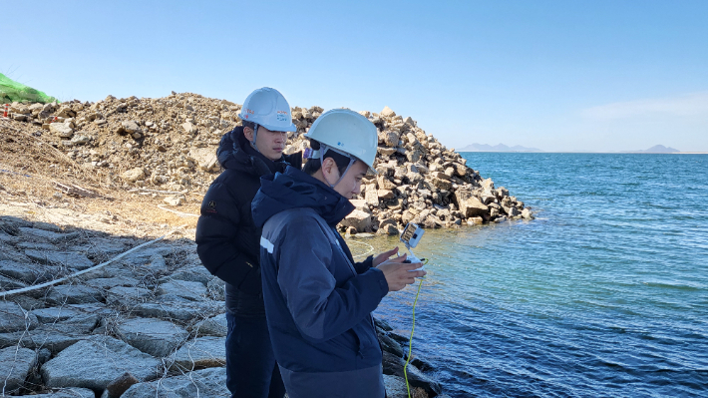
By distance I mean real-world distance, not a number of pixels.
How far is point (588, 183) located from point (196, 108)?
110 ft

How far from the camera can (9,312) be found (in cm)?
419

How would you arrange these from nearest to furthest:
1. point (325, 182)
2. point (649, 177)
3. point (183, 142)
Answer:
1. point (325, 182)
2. point (183, 142)
3. point (649, 177)

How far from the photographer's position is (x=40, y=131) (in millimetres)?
16219

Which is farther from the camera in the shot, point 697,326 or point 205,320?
point 697,326

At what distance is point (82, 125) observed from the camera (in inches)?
670

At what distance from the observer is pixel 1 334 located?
12.3 ft

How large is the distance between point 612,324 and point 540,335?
142cm

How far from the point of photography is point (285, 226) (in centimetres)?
154

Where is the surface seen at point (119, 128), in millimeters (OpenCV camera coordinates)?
(-8324, -2510, 16844)

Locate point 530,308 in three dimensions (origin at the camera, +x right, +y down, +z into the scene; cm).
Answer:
(292, 182, 789)

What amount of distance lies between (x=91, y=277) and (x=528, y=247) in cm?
1053

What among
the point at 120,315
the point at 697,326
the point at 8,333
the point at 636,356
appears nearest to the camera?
the point at 8,333

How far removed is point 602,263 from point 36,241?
38.0 ft

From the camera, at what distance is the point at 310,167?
174 centimetres

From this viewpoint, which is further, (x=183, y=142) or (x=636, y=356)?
(x=183, y=142)

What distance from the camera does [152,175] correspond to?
589 inches

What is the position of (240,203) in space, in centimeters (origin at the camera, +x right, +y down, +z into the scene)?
(-58, 3, 242)

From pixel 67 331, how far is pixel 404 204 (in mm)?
11965

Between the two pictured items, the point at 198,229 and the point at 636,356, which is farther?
the point at 636,356

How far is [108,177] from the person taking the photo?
46.2 ft

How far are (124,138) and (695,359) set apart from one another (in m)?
16.9

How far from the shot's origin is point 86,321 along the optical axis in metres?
4.35
